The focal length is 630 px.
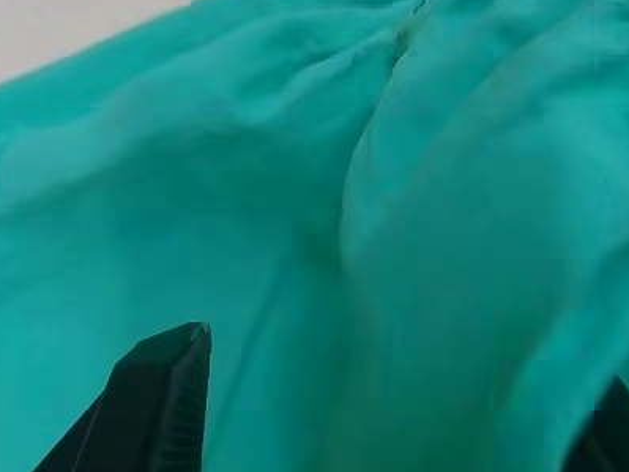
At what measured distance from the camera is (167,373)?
0.076m

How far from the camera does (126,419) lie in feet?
0.226

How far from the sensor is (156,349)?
0.083m

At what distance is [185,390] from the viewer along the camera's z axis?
0.263ft

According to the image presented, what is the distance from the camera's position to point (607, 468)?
0.212 ft

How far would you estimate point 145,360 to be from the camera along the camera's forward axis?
0.258ft

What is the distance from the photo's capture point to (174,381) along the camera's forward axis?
0.076m
